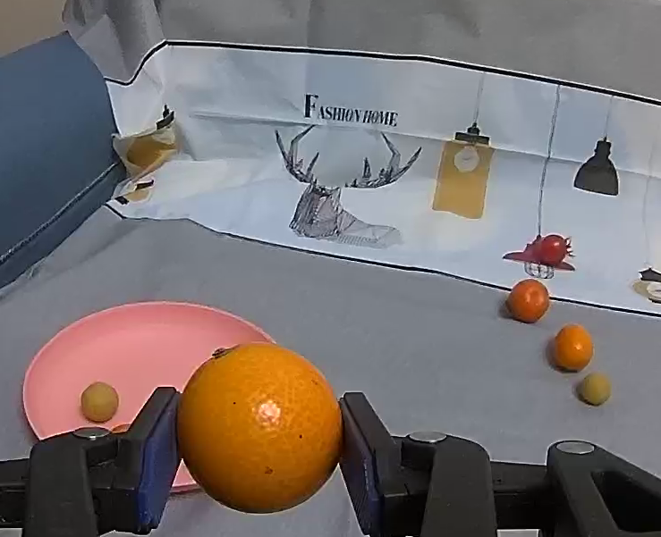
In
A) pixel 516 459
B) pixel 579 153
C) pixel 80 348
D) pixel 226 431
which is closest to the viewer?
pixel 226 431

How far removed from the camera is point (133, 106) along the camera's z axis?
29.52 inches

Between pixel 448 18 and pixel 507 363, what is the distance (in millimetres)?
409

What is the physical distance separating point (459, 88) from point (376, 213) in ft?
0.584

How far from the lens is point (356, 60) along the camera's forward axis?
0.775 meters

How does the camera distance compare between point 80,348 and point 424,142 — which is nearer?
point 80,348

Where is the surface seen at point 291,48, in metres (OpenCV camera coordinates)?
(-0.045, -0.267, 0.784)

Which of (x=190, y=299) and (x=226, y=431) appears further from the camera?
(x=190, y=299)

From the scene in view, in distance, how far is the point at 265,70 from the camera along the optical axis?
2.616 feet

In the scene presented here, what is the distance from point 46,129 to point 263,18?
30.0 centimetres

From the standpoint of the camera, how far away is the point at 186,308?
551mm

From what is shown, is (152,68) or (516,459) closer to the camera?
(516,459)

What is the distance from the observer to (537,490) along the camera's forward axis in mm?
93

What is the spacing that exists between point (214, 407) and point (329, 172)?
2.290 feet

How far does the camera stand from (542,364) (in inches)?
22.36

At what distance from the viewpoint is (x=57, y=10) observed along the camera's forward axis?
1044 millimetres

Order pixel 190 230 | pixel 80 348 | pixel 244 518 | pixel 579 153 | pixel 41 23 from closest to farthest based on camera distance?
pixel 244 518 < pixel 80 348 < pixel 190 230 < pixel 579 153 < pixel 41 23

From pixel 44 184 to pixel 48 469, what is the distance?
61.4cm

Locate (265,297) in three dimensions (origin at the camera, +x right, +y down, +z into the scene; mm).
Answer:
(-61, 27, 626)

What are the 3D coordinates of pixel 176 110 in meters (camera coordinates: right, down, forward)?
(-0.191, -0.198, 0.808)

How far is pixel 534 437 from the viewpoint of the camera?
1.606 ft

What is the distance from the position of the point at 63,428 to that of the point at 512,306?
0.408 meters

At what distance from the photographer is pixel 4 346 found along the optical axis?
502 millimetres
